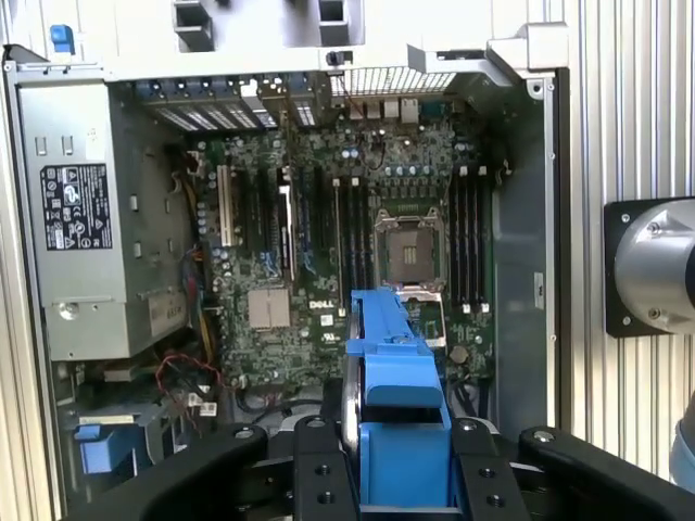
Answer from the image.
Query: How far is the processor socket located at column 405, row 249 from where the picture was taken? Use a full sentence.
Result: Looking through the camera, the processor socket located at column 405, row 249 is about 481 mm away.
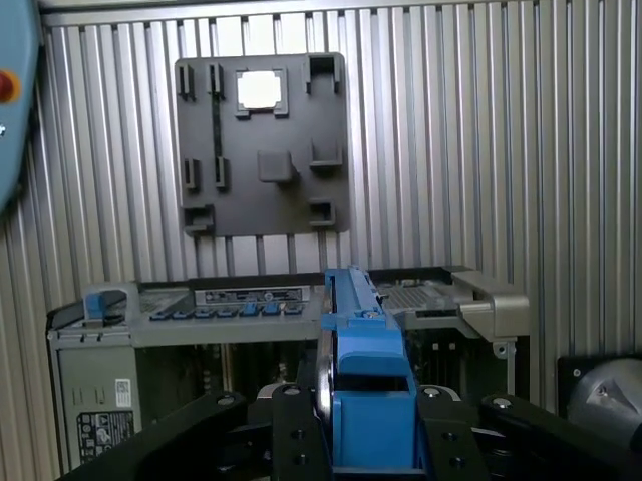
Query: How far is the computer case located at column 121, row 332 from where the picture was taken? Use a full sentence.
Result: Looking through the camera, the computer case located at column 121, row 332 is about 340 mm away.
